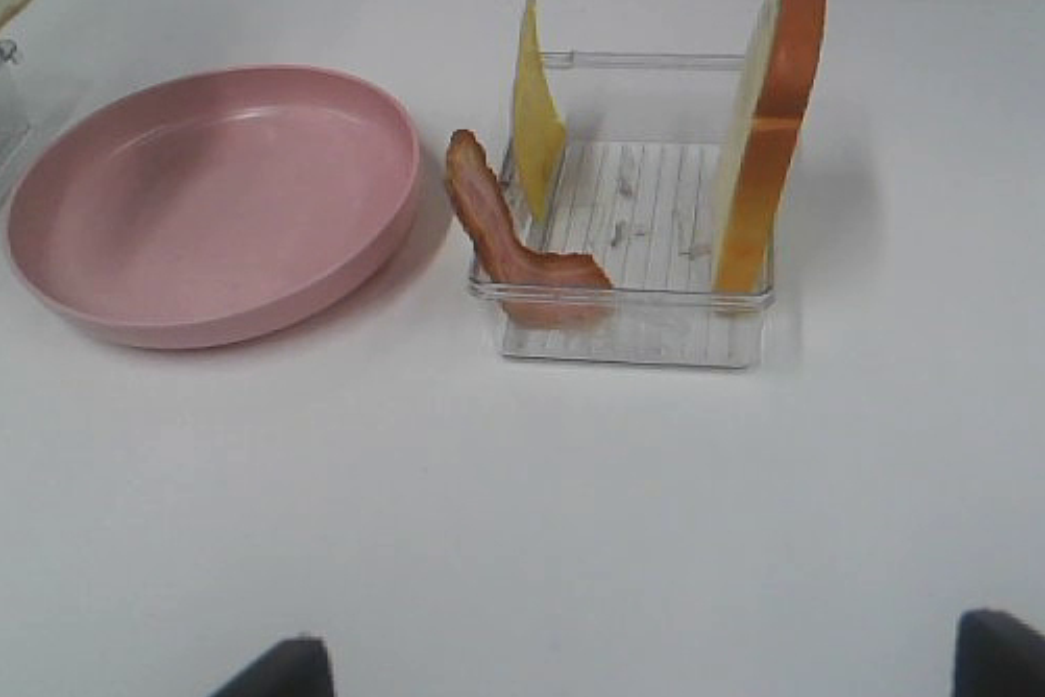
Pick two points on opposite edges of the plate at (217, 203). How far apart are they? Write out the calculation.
Physical size ≈ 19.9 cm
Opposite edges: (13, 259), (418, 157)
Size in the image = √((418 − 13)² + (259 − 157)²) = 418 px
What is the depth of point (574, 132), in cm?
59.4
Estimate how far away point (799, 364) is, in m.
0.477
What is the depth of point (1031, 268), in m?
0.512
